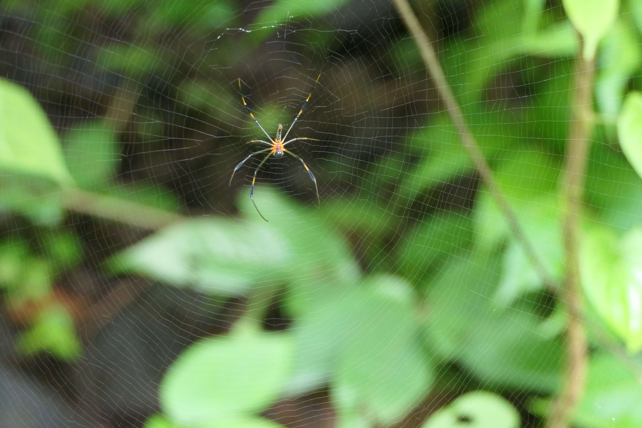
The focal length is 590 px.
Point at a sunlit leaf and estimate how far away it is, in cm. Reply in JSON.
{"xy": [210, 256], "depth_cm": 53.0}
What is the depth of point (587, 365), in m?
0.447
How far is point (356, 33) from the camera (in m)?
0.541
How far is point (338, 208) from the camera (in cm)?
57.9
